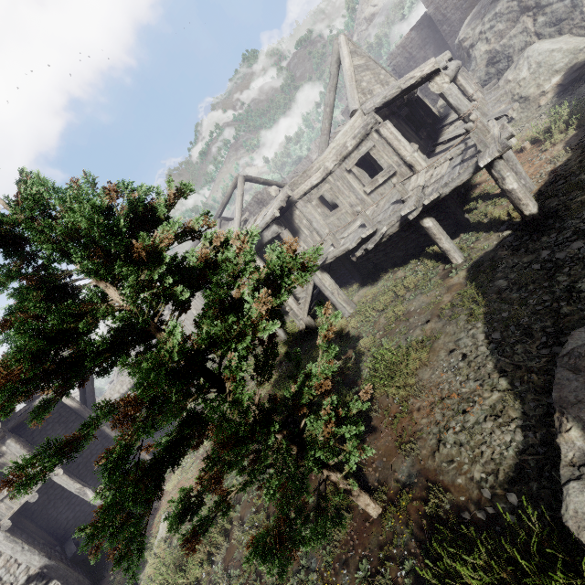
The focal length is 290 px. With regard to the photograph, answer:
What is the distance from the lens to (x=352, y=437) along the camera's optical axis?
4.93 meters

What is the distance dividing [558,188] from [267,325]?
1004 centimetres

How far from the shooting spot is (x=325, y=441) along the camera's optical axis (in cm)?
409

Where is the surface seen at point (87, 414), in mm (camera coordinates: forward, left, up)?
(15719, 11028, -6558)

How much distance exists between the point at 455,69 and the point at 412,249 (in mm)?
6742

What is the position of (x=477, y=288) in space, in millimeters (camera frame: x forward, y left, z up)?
(7727, -4889, 109)

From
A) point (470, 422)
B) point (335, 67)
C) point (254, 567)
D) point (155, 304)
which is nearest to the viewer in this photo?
point (155, 304)

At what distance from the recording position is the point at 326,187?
40.8ft

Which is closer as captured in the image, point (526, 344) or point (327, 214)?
point (526, 344)

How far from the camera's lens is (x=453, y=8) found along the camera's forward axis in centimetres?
2525

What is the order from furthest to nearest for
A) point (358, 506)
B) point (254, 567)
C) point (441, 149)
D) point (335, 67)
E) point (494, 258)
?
point (335, 67) → point (441, 149) → point (494, 258) → point (254, 567) → point (358, 506)

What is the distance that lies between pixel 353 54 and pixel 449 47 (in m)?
23.7

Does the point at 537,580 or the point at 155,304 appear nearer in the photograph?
the point at 537,580

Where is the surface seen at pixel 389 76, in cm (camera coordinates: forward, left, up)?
(1500, -499, 1109)

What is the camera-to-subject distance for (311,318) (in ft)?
47.6

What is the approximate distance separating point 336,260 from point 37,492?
635 inches

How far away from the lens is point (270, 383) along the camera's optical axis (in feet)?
45.0

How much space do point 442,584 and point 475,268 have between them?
23.8ft

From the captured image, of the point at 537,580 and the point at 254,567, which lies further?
the point at 254,567

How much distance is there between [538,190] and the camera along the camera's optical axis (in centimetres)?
898

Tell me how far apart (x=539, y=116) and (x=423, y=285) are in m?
10.2

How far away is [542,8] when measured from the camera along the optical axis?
1359 centimetres

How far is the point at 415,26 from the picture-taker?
28078mm
